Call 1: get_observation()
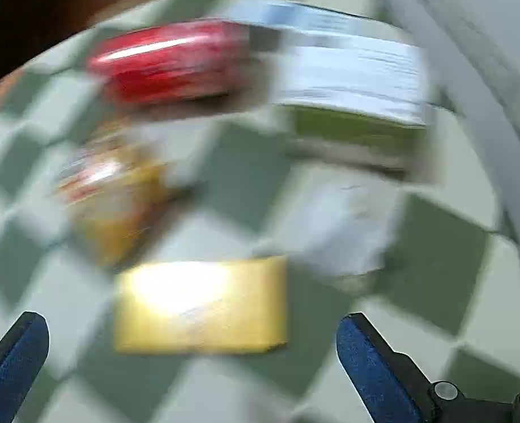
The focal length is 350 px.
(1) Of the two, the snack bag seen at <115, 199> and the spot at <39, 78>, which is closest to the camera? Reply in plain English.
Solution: I'd say the snack bag seen at <115, 199>.
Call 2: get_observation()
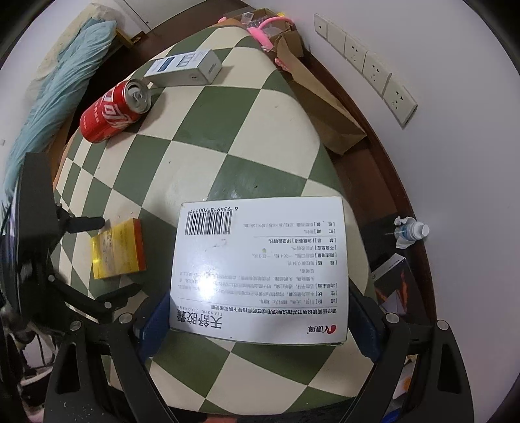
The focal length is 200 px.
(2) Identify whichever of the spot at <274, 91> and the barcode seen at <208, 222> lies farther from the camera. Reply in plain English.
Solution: It's the spot at <274, 91>.
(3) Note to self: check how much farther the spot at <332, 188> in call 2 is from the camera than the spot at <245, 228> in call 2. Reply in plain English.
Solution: 2.2 inches more distance.
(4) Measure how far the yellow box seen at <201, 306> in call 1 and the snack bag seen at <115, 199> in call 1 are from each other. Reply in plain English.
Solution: They're about 3.5 inches apart.
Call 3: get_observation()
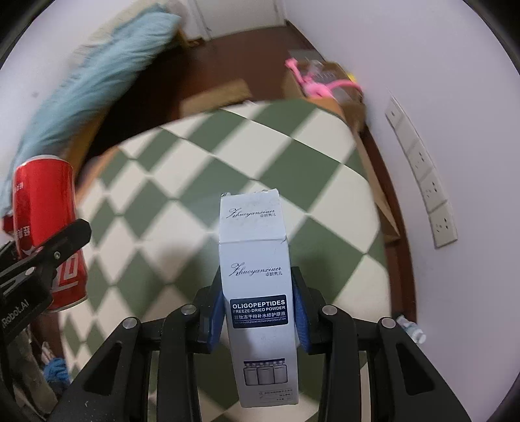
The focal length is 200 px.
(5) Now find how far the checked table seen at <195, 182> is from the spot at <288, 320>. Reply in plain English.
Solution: approx 8.5 inches
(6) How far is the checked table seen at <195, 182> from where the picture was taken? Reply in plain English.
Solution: 10.0 inches from the camera.
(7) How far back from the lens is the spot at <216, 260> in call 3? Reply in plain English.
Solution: Roughly 8.4 inches from the viewpoint.
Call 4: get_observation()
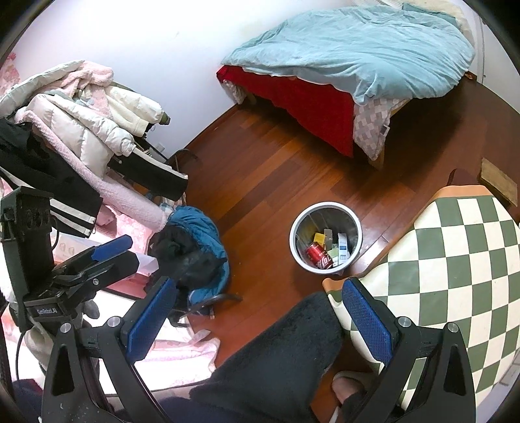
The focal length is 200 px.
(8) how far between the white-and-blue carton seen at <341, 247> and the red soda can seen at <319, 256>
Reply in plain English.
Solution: Straight line: 3.7 inches.
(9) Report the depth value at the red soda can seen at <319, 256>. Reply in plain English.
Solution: Roughly 28.0 inches.
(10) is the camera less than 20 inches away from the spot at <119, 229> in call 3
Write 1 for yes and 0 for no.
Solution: 1
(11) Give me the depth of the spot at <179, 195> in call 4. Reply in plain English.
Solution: 43.2 inches, roughly.
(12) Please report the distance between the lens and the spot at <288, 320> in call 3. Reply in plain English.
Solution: Looks like 3.5 inches.
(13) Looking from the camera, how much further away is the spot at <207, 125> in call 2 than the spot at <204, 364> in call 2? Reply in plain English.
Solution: by 1.3 inches
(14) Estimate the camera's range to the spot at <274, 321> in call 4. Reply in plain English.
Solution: Approximately 32.9 inches.
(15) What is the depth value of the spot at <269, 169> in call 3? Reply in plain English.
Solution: Estimated at 9.4 inches.
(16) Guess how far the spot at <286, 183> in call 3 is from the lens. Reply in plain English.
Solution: I'd estimate 9.0 inches.
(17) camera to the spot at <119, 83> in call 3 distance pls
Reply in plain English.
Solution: Looks like 23.6 inches.
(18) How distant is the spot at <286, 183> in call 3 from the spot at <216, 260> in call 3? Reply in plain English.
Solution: I'd say 4.7 inches.
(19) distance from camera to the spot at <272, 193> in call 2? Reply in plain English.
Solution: The depth is 6.2 inches.
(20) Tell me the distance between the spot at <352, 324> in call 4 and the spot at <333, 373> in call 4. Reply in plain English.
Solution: Straight line: 19.9 inches.
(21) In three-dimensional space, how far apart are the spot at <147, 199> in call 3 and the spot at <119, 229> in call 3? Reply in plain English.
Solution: Just about 2.7 inches.
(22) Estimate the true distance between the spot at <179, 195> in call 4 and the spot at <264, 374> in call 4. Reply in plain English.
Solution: It comes to 40.2 inches.
